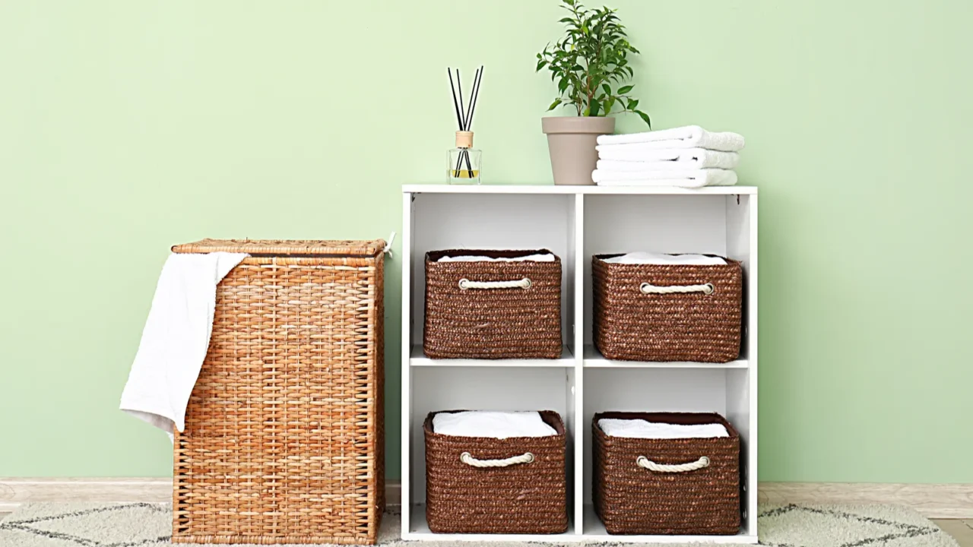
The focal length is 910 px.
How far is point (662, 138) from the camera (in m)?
2.041
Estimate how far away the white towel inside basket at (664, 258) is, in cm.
213.3
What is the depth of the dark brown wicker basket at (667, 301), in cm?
203.7
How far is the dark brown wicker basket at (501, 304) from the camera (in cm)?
204.3
